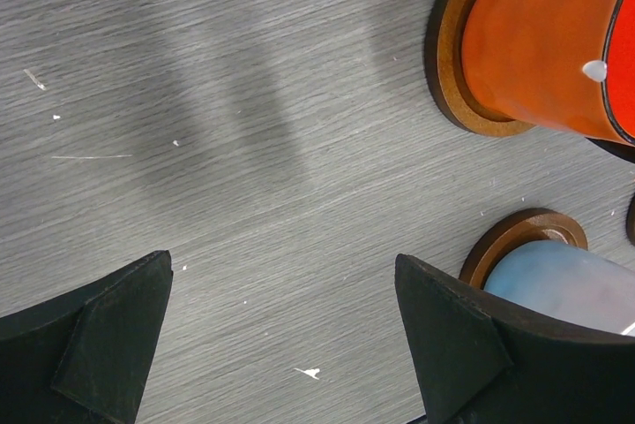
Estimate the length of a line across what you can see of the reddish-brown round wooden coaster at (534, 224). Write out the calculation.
Real span ≈ 8.9 cm
Edge pixels: (464, 263), (575, 221)
Span in the image = sqrt((575 - 464)^2 + (263 - 221)^2) = 119 px
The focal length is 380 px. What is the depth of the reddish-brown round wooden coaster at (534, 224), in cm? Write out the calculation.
Depth = focal length * real span / span in the image = 380 * 8.9 / 119 = 28.4 cm
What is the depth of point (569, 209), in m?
0.288
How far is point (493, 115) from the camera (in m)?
0.226
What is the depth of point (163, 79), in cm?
18.7
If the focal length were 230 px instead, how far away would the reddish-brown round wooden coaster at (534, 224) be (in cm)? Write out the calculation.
Depth = focal length * real span / span in the image = 230 * 8.9 / 119 = 17.2 cm
